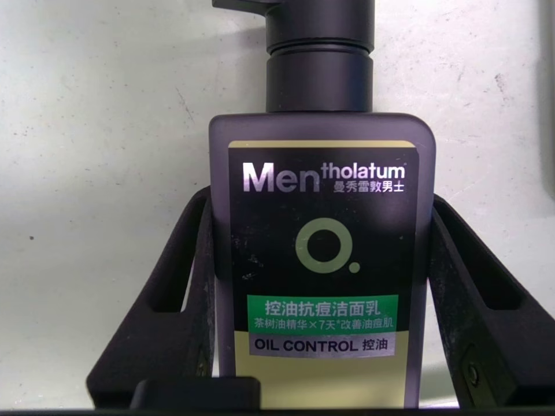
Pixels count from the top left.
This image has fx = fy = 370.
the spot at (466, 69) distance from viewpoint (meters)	0.13
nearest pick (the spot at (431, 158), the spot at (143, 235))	spot at (431, 158)
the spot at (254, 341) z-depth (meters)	0.11
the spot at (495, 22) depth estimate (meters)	0.13
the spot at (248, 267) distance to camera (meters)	0.11
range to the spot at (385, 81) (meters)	0.13
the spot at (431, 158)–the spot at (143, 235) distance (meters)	0.11
